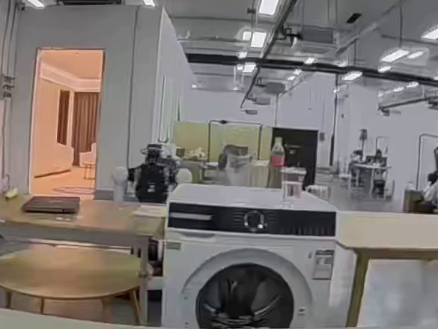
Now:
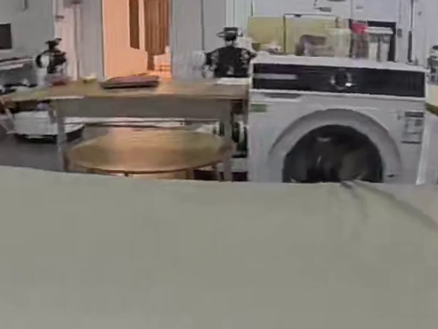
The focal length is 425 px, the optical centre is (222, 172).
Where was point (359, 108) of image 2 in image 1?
[271, 248]
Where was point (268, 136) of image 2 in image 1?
[182, 272]
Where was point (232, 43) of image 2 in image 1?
[154, 160]
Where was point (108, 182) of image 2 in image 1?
[26, 322]
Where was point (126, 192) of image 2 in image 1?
out of view
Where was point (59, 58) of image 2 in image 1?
out of view
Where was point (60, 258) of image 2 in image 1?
out of view
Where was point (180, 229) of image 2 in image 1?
out of view
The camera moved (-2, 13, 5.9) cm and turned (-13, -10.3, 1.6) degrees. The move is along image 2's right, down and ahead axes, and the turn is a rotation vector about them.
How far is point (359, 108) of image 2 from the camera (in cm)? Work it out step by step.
Same point in image 1: (271, 248)
Lens distortion: too large to triangulate
Estimated depth ~ 131.5 cm
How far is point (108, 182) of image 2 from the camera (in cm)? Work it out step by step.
Same point in image 1: (26, 322)
Lens distortion: too large to triangulate
Estimated depth ~ 104.3 cm
